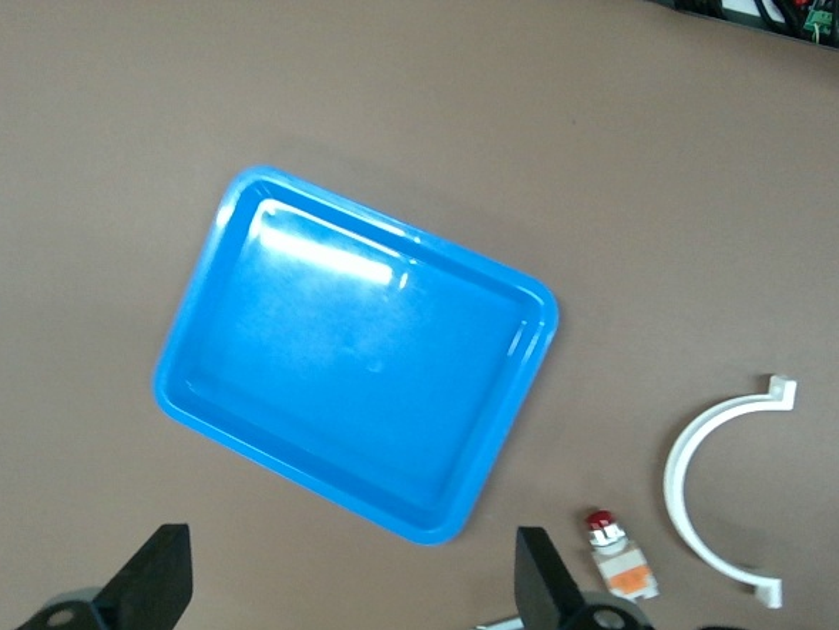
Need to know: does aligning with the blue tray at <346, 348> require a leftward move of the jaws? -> Yes.
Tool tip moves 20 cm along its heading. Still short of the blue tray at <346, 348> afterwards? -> Yes.
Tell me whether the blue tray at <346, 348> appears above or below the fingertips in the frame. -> Above.
